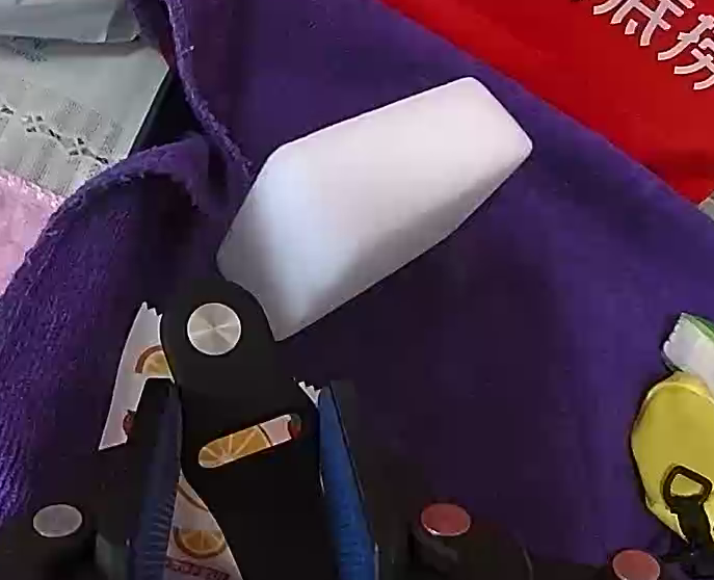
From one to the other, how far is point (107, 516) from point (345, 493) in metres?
0.035

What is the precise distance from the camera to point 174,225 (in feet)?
0.469

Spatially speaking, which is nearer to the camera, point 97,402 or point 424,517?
point 424,517

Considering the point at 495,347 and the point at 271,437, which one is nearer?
the point at 271,437

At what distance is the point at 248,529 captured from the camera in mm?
115

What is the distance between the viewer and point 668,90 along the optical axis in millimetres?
214

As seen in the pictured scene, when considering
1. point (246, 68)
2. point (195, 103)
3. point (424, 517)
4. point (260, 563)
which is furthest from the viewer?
point (246, 68)

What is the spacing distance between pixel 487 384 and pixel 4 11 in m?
0.180

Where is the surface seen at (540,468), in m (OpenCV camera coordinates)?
(0.062, 0.059, 0.200)

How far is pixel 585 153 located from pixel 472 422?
11.2 centimetres

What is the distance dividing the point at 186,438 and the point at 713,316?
27.1 cm

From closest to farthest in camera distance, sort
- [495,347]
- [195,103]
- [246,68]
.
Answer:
[195,103] → [246,68] → [495,347]

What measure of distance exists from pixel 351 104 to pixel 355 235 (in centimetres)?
8.4

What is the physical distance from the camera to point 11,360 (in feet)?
0.332

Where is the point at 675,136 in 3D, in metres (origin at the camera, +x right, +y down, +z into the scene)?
(0.132, -0.059, 0.234)

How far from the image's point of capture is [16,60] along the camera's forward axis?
16.1 cm

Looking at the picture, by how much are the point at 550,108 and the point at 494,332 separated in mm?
85

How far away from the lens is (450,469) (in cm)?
18.2

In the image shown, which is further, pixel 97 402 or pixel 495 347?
pixel 495 347

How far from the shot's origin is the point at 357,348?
0.181m

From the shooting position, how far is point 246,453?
4.56 inches

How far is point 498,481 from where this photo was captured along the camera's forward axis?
0.622 feet

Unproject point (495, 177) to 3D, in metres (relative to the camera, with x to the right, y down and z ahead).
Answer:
(0.037, -0.029, 0.166)
